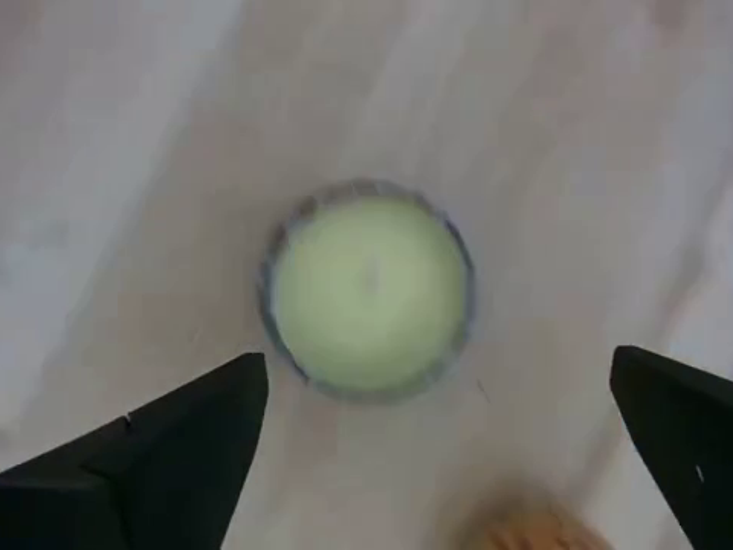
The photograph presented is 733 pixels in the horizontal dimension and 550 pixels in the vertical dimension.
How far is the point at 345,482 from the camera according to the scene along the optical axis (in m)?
0.17

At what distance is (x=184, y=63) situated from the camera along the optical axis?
15.7 cm

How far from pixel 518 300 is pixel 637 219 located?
0.06 metres

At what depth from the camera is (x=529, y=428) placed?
0.18 metres

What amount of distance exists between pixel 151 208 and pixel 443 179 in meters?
0.10

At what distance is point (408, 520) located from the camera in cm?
17.5

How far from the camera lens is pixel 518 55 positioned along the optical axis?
0.576 ft

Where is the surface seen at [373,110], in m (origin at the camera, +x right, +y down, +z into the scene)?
(0.003, -0.056, 0.168)

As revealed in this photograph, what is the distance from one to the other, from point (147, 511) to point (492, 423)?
0.14 m

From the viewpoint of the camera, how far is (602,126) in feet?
0.60

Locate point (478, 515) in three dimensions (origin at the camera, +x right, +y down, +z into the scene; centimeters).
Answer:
(4.2, 8.9, 18.0)

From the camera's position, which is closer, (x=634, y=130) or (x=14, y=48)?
(x=14, y=48)

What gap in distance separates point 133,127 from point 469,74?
112mm

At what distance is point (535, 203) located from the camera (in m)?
0.18

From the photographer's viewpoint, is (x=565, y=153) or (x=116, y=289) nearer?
(x=116, y=289)

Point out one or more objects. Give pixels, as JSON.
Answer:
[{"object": "yellowish candle", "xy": [367, 291]}]

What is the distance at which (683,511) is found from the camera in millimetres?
82
